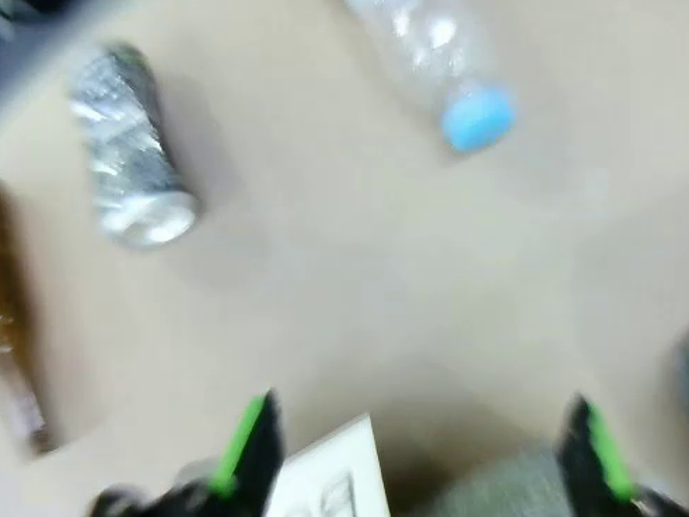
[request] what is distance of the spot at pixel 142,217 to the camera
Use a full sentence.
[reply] The camera depth at the spot at pixel 142,217 is 25.7 centimetres.
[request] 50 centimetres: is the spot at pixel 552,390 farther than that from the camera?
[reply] no
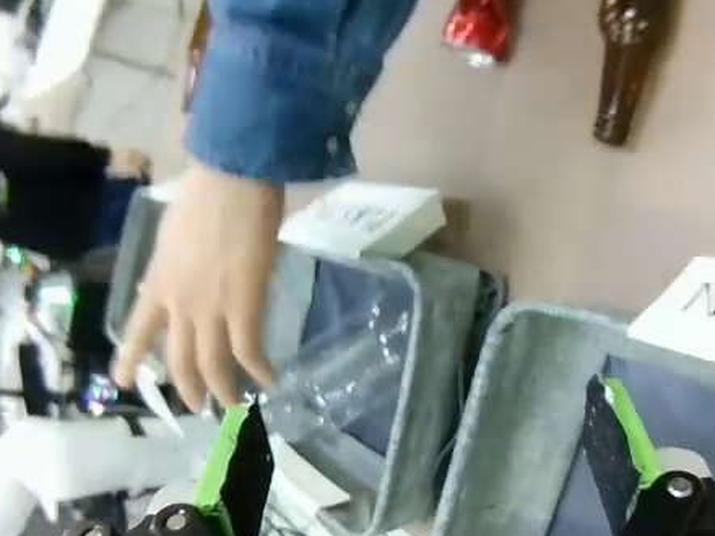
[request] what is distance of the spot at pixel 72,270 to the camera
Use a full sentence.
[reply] The camera depth at the spot at pixel 72,270 is 173.1 centimetres.
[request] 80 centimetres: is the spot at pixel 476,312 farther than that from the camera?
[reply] no
